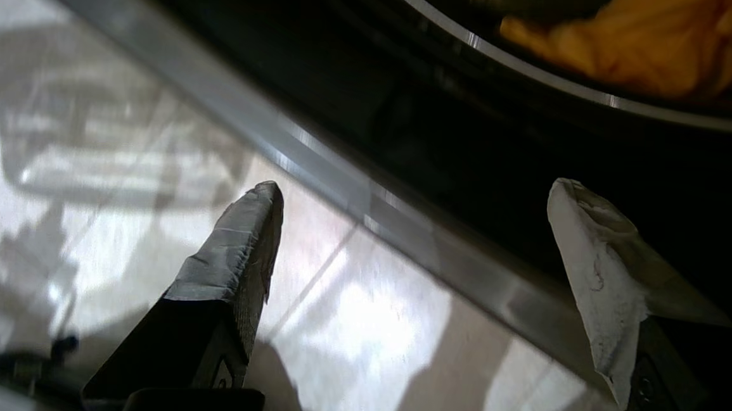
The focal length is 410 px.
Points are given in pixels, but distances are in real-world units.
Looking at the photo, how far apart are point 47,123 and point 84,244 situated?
0.213 m

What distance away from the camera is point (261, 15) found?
0.233 metres

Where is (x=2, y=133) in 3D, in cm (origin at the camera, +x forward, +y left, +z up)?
(70.1, 60.7, 11.9)

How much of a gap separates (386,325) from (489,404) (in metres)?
0.190

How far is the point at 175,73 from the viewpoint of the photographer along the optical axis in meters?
0.288

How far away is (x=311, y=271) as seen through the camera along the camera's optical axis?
62.8cm

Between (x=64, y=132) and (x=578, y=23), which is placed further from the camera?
(x=64, y=132)

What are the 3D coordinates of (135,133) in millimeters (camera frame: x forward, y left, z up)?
(672, 372, 117)

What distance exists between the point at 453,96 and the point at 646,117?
10.9cm

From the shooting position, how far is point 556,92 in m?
0.240

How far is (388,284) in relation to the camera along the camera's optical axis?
61.3cm

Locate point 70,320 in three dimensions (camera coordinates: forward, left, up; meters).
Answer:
(0.668, 0.474, -0.185)

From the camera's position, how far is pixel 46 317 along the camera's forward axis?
675 millimetres

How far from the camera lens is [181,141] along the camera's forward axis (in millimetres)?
663

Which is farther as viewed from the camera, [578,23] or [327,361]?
[327,361]

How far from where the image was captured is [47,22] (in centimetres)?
70.2

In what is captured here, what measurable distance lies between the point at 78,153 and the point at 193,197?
213 mm

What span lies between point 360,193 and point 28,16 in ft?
2.487

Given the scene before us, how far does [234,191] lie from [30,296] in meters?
0.383

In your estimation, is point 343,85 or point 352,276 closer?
point 343,85

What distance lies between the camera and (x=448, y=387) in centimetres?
59.5
